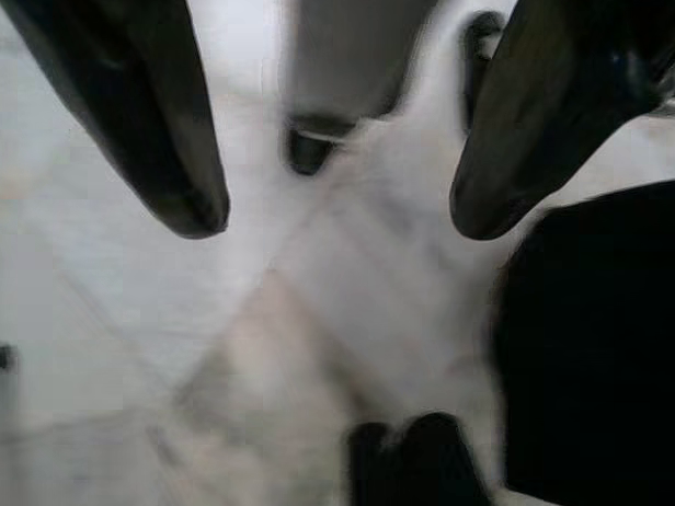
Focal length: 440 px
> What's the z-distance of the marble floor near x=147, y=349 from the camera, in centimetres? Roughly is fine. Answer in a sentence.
Relative to the camera, the marble floor near x=147, y=349 sits at a depth of 58 centimetres.
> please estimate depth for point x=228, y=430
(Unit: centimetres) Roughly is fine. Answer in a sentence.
Seen from the camera, point x=228, y=430 lies at a depth of 60 centimetres.
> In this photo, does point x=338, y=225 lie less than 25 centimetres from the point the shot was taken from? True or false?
False
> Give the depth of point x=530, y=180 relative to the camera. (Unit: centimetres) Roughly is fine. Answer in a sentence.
The distance between the lens and point x=530, y=180 is 7 centimetres.
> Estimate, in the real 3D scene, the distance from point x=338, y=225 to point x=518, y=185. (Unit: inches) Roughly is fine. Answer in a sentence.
A string stretched from point x=338, y=225 to point x=518, y=185 would measure 21 inches.
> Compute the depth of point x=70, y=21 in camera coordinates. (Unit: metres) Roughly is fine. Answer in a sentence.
Measured from the camera, point x=70, y=21 is 0.06 metres away.
